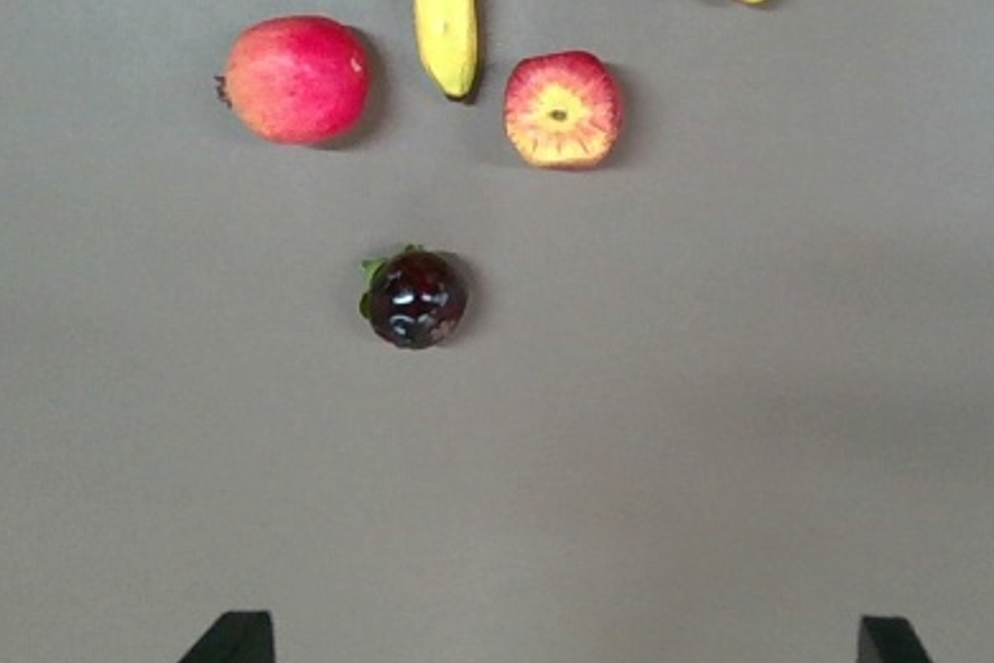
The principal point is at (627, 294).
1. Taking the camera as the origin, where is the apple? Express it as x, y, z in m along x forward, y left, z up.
(0.550, 0.036, 0.105)
